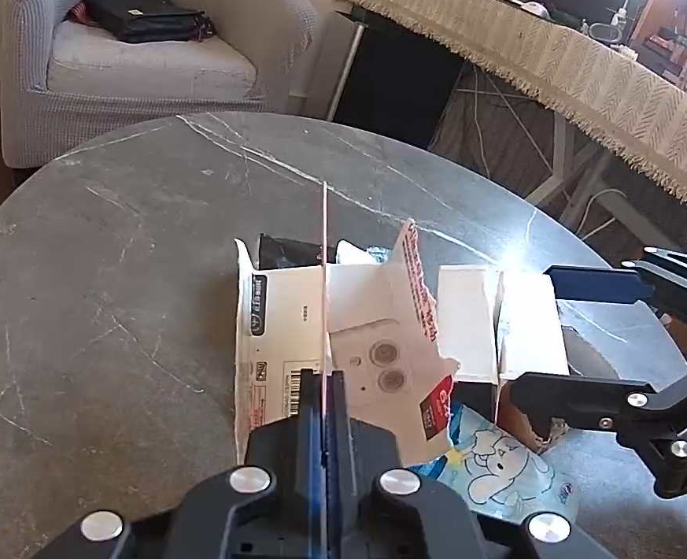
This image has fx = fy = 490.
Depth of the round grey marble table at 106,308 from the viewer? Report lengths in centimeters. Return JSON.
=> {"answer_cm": 19.4}
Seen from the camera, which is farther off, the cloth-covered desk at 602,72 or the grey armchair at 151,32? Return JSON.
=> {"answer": "grey armchair"}
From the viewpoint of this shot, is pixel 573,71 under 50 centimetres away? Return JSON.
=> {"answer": false}
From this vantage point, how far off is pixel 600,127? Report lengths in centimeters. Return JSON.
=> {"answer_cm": 84.5}
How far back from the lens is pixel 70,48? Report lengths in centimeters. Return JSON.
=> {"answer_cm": 82.7}
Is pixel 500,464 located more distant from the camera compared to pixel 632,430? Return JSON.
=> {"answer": true}
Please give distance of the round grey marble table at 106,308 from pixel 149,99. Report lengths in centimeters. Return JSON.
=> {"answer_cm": 88.9}
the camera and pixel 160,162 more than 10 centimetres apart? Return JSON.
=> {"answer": true}
